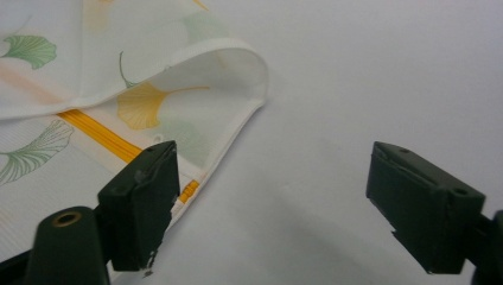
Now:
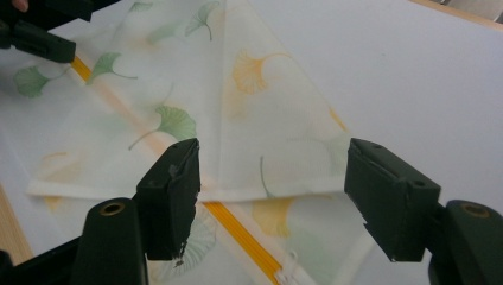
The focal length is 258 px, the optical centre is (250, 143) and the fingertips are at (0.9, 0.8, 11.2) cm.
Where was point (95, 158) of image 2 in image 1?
out of view
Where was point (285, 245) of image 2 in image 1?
[152, 133]
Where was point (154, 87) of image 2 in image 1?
[6, 21]
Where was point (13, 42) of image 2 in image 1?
out of view
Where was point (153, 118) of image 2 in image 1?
[1, 46]
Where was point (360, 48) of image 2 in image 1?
out of view
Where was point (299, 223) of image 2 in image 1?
[172, 114]
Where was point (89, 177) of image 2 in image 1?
out of view
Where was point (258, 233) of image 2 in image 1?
[122, 129]
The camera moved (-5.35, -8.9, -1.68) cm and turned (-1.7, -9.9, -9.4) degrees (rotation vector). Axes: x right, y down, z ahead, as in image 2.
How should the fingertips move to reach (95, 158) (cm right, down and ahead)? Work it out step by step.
Match in image 1: out of view, so can't triangulate
Estimated depth ≈ 23.0 cm
Right of the camera = (x − centre x) × depth ÷ focal length = (95 − 250) × 23.0 ÷ 258 = -13.8 cm
Down from the camera = (y − centre y) × depth ÷ focal length = (158 − 143) × 23.0 ÷ 258 = 1.3 cm
From the fingertips = (right, down, depth) − fingertips = (-13.8, 1.3, 23.0) − (0.9, 0.8, 11.2) = (-14.7, 0.5, 11.8) cm
Between the fingers? no
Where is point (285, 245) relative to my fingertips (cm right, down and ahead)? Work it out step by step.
Match in image 1: (152, 133)
Lens distortion: small
With the camera's turn undone = (152, 133) rotated by (1.7, 9.9, 9.4) degrees = (203, 114)
Shift in y = 114 − 245 = -131 px
Pixels from centre = 114 − 143 = -29 px
Depth = (focal length × move down − pixels from centre × move ahead) ÷ shift = (258 × (-8.9) − (-29) × (-1.68)) ÷ (-131) = (-2296.2 − 48.72) ÷ (-131) = -2344.92 ÷ (-131) = 17.9 cm
Right of the camera = (x − centre x) × depth ÷ focal length = (285 − 250) × 17.9 ÷ 258 = 2.4 cm
Down from the camera = (y − centre y) × depth ÷ focal length = (245 − 143) × 17.9 ÷ 258 = 7.1 cm
From the fingertips = (right, down, depth) − fingertips = (2.4, 7.1, 17.9) − (0.9, 0.8, 11.2) = (1.5, 6.3, 6.7) cm
Between the fingers? no
